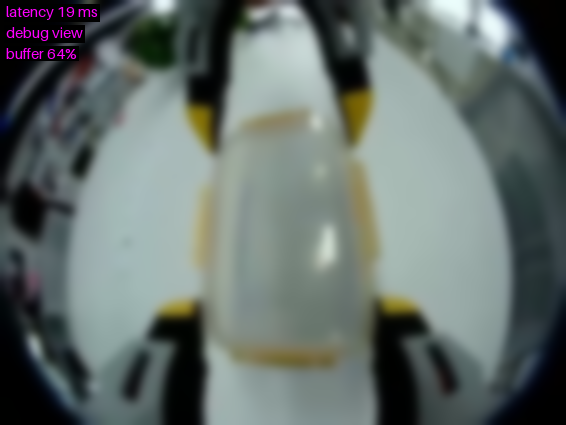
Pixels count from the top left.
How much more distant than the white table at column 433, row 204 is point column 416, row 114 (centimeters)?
Approx. 4.1 cm

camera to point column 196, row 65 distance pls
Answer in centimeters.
Approx. 7.7 cm

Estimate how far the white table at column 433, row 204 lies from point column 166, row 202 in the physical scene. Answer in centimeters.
Approx. 35.3 cm

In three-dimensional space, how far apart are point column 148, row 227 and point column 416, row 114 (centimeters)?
Approx. 44.7 cm

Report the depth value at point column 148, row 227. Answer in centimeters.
Approx. 23.5 cm

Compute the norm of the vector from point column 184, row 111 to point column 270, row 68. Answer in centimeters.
Approx. 20.6 cm

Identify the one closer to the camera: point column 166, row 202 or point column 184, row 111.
Point column 166, row 202

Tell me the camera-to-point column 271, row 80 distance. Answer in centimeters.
Approx. 28.8 cm

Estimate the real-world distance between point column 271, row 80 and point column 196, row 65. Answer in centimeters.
Approx. 26.6 cm

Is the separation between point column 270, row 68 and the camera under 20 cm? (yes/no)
No

